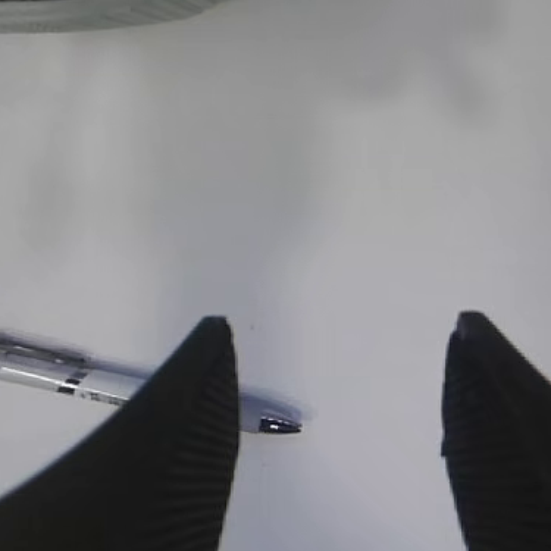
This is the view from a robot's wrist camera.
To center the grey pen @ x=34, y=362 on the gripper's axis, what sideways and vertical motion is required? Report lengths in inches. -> 4.6 inches left; 4.3 inches down
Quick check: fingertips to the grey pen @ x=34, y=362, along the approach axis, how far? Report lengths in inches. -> ~5.3 inches
